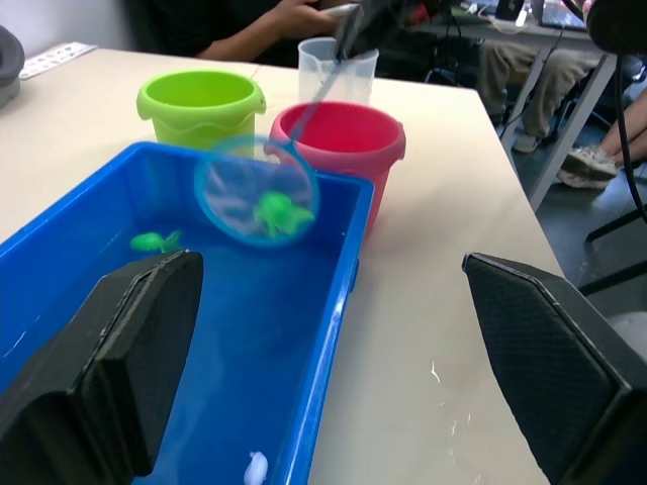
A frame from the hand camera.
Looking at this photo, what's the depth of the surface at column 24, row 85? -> 64.3 cm.
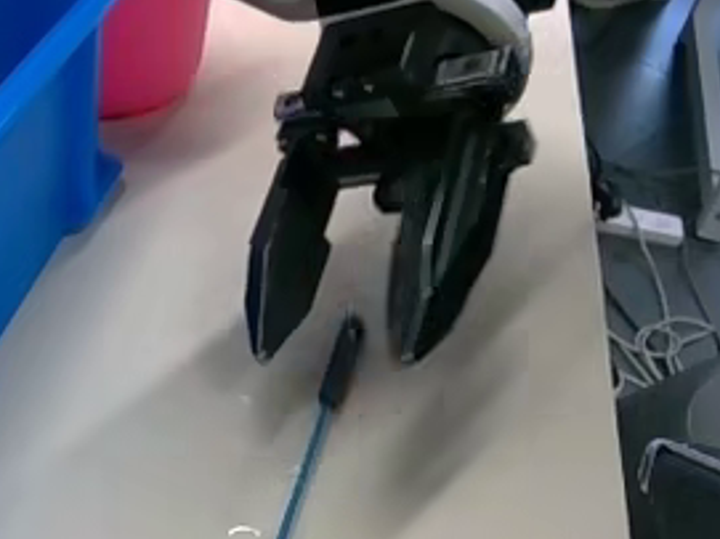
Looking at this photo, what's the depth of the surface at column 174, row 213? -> 37.9 cm.
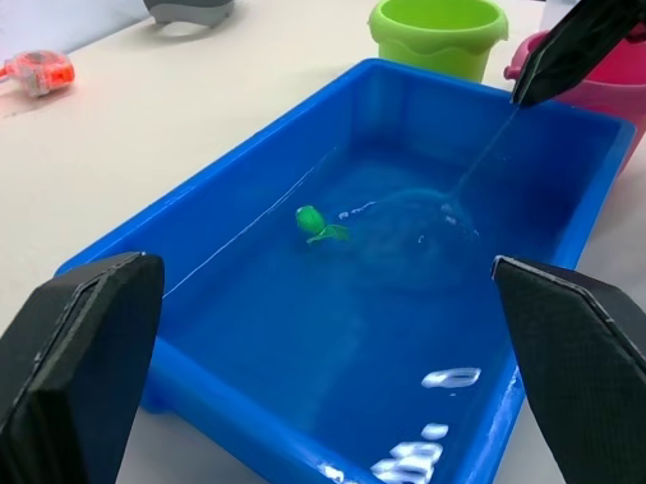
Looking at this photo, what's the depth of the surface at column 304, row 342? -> 26.1 cm.
